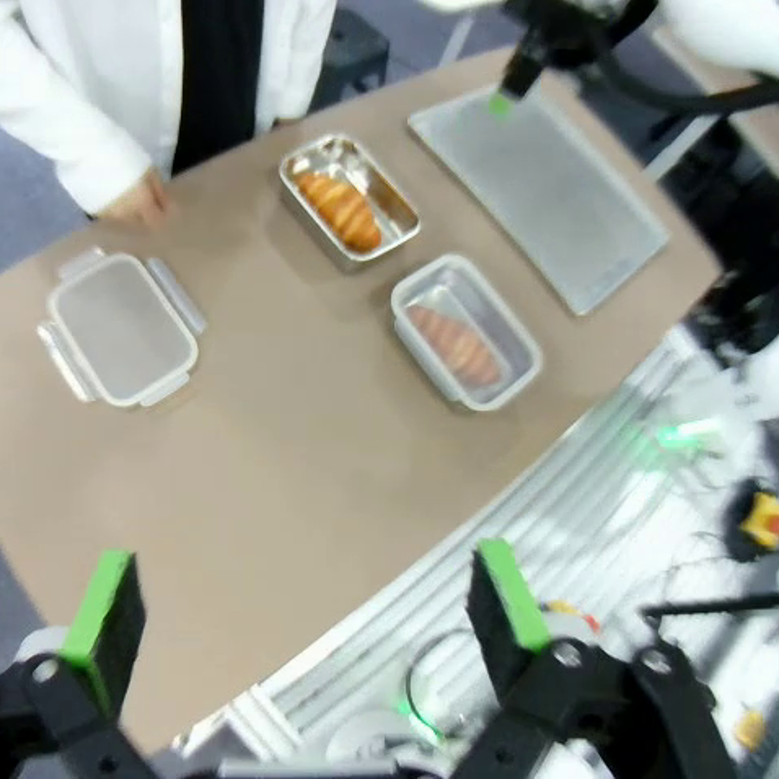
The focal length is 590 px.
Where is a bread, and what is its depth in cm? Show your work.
Position in the image: (333, 199)
Opposite edges: (313, 173), (377, 247)
Span in the image = sqrt((377 - 313)^2 + (247 - 173)^2) = 98 px
Physical span: about 13.4 cm
Depth = focal length * physical span / span in the image = 590 * 13.4 / 98 = 80.7 cm
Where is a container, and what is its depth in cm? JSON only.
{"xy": [448, 286], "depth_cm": 76.4}
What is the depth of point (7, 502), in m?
0.619
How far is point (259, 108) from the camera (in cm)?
79.7
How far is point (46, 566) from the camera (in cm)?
60.6
